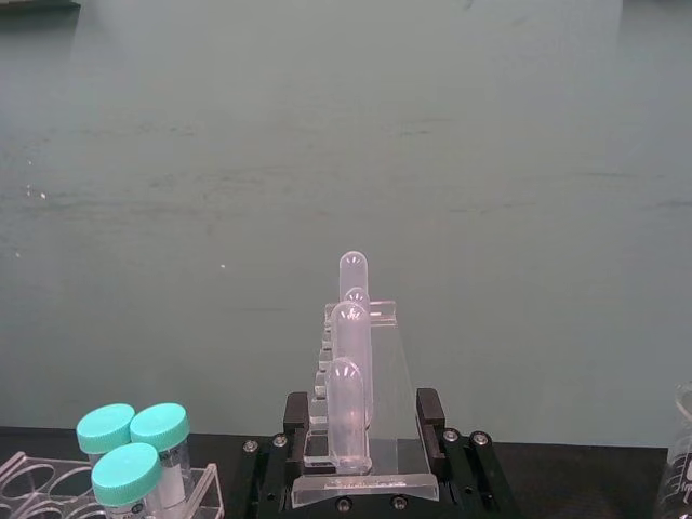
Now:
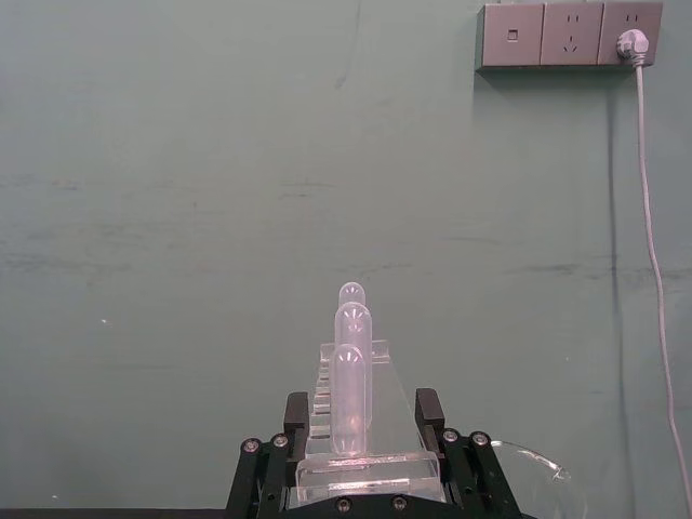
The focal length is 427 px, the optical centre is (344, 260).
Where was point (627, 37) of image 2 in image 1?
out of view
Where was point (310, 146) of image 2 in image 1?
[433, 80]
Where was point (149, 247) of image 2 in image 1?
[266, 191]
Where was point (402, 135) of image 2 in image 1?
[534, 64]
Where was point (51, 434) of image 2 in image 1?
[177, 369]
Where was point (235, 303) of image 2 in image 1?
[350, 245]
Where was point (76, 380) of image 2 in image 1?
[198, 320]
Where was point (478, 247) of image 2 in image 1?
[609, 183]
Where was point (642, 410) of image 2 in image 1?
out of view
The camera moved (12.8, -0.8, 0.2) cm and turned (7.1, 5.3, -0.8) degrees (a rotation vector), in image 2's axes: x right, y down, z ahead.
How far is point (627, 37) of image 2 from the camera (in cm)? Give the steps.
Match in image 1: out of view, so can't triangulate
Estimated depth ≈ 59.7 cm
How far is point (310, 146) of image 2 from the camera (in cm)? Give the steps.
Match in image 1: (433, 80)
Lens distortion: small
Without the rotation = (433, 80) rotated by (-7.1, -5.3, 0.8) degrees = (392, 143)
Shift in x = 392 − 310 = 82 px
Pixels from centre = 392 − 344 = 48 px
Depth = (focal length × move right − pixels from centre × move ahead) / shift = (427 × 12.8 − 48 × 0.2) / 82 = (5465.6 − 9.6) / 82 = 5456 / 82 = 66.5 cm
